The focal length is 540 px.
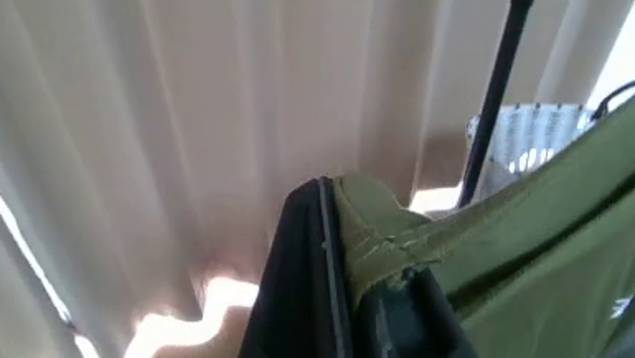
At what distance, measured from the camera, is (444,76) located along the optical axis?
105.7cm

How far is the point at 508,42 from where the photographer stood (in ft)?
2.11

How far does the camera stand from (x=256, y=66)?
79.5cm

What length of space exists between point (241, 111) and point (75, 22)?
0.893 feet

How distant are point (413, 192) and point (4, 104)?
2.852 ft

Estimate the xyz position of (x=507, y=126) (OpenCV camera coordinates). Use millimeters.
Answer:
(321, -89, 929)

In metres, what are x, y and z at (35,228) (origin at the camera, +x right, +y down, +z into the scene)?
(-0.403, 0.070, 0.737)

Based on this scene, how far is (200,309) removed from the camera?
1.06 meters

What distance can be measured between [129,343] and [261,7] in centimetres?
67.6

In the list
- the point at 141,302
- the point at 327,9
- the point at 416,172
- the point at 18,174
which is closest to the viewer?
the point at 18,174

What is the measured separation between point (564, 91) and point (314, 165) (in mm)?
697

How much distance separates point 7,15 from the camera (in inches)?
23.39

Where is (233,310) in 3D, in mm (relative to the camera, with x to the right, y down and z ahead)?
(-181, 282, 1114)

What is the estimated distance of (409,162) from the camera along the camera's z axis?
1.16 meters

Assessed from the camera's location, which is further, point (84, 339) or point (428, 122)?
point (428, 122)

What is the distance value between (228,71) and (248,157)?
162 millimetres

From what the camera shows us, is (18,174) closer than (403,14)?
Yes

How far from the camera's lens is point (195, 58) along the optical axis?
2.443ft

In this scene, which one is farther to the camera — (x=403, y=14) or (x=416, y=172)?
(x=416, y=172)

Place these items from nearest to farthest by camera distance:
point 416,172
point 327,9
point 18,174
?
1. point 18,174
2. point 327,9
3. point 416,172

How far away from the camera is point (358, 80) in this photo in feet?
3.00

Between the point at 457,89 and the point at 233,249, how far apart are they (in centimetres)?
55.2

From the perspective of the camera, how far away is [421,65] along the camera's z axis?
1.00 m
